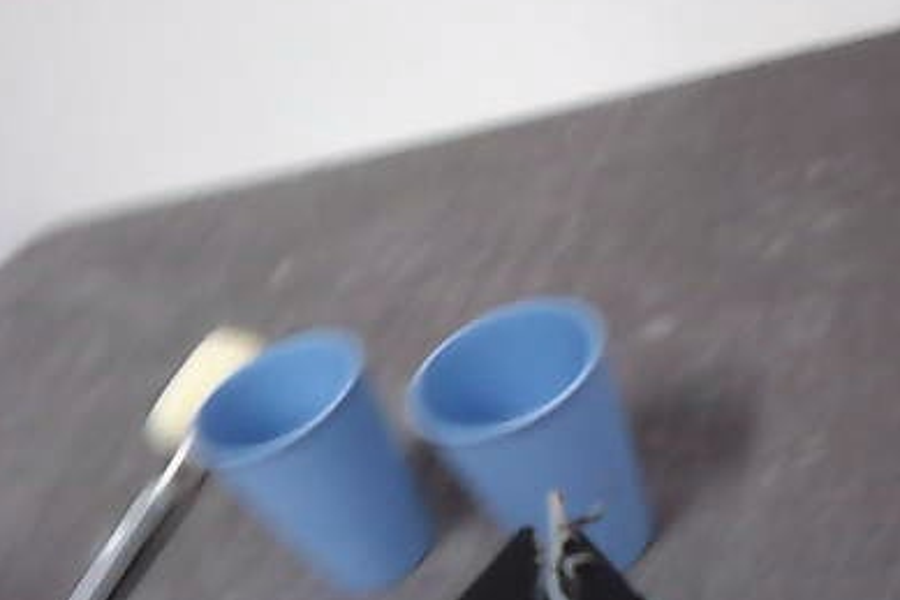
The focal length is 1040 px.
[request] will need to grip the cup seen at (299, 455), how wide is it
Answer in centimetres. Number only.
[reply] 6.9
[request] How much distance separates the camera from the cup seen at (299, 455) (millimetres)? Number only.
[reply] 432
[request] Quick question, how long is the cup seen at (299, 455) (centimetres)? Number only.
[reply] 12.1
